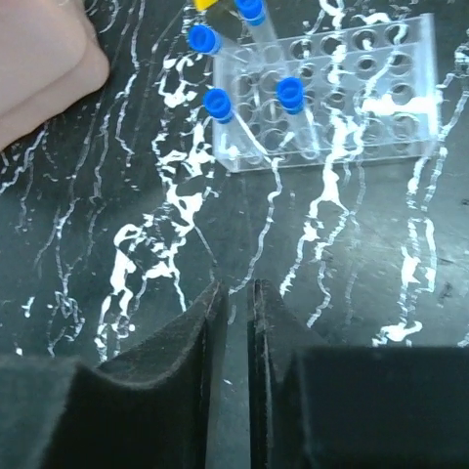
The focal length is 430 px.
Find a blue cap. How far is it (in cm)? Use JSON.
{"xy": [289, 87], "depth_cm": 20.5}
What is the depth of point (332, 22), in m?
0.292
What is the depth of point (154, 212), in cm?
30.7
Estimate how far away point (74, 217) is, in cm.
32.4
